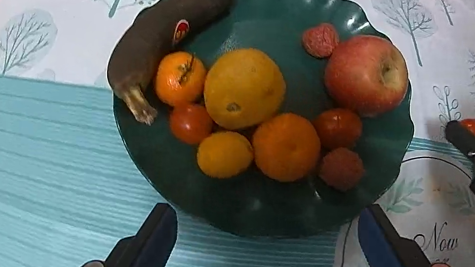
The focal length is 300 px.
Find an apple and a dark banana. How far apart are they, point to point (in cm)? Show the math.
Apple: pixel (366, 74), depth ≈ 20.3 cm
Dark banana: pixel (162, 33), depth ≈ 20.1 cm
Offset across the image ≈ 14.7 cm
Depth offset = 20.3 - 20.1 = 0.2 cm
Straight-line distance = √(offset across the image² + depth offset²) = √(14.7² + 0.2²) = 14.7 cm
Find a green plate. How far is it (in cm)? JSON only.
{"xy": [265, 216], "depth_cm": 19.1}
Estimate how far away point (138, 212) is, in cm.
19.5
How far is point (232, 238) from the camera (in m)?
0.202
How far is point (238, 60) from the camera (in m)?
0.187
